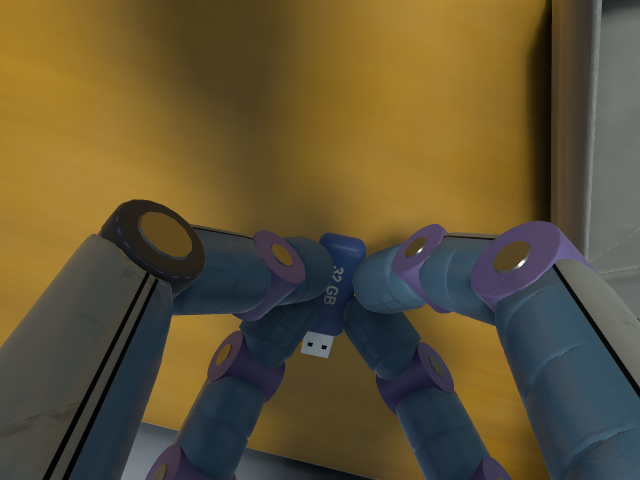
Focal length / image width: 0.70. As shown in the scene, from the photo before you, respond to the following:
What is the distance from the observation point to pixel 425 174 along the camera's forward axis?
0.737 ft

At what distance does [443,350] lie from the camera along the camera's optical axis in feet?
0.934

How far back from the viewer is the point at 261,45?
0.197 m

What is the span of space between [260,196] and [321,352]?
8.9 centimetres

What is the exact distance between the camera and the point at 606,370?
0.063 m

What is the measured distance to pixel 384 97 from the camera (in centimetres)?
20.6

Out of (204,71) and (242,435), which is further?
(204,71)

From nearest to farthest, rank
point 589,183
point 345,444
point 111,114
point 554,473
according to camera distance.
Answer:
point 554,473 → point 589,183 → point 111,114 → point 345,444

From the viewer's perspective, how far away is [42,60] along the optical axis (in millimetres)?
205

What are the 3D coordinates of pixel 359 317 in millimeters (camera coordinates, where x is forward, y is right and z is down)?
(159, 14, 27)

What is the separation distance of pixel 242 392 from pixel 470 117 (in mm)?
155

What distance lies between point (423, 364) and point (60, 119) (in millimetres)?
200

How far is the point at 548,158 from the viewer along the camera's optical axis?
218 millimetres

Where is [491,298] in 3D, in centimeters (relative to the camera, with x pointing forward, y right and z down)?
(9.3, 3.5, 1.2)

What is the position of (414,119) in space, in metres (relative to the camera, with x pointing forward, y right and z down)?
(0.211, 0.044, -0.056)

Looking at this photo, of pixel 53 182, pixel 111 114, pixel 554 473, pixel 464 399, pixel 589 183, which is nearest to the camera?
pixel 554 473

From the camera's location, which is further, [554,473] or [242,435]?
[242,435]

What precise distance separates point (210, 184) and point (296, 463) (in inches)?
9.99

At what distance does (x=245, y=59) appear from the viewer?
201 mm

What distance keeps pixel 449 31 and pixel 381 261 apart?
11.1cm

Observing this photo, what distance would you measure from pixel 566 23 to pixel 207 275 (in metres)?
0.159

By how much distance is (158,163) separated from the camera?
22.8cm

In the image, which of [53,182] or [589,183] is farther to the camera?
[53,182]
